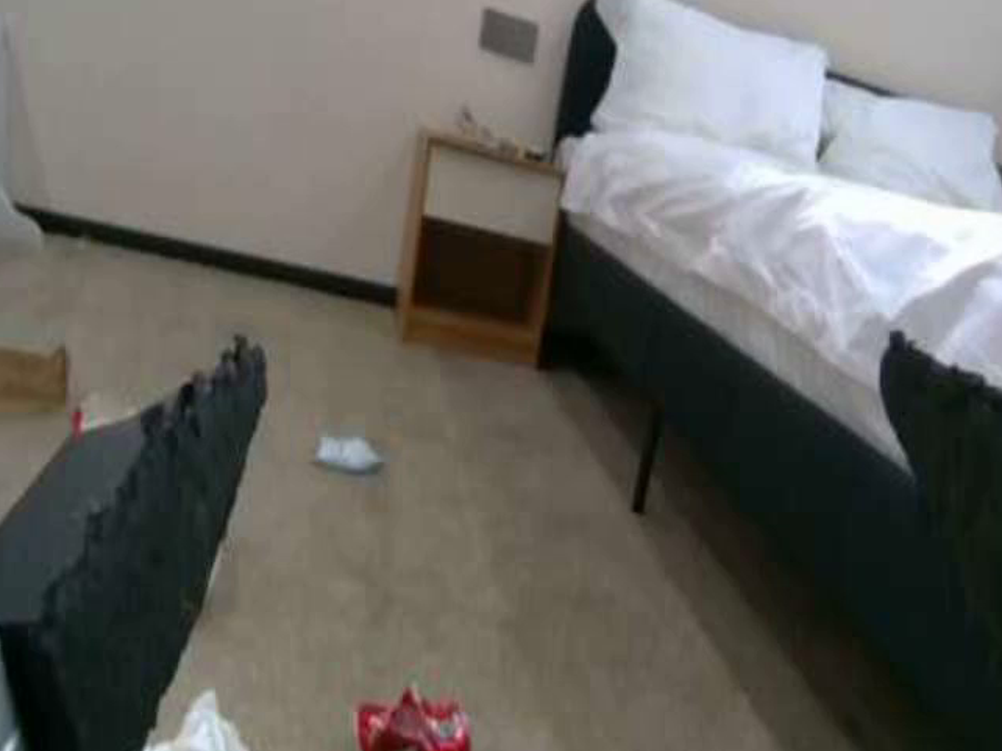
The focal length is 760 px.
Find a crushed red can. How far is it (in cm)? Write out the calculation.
Position in the image: (429, 728)
Edge pixels: (356, 725), (469, 744)
Span in the image = √((469 − 356)² + (744 − 725)²) = 115 px
True span ≈ 12.1 cm
Distance from the camera = focal length × true span / span in the image = 760 × 12.1 / 115 = 80.0 cm
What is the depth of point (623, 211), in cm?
166.1
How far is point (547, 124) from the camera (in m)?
2.414
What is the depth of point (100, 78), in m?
2.107
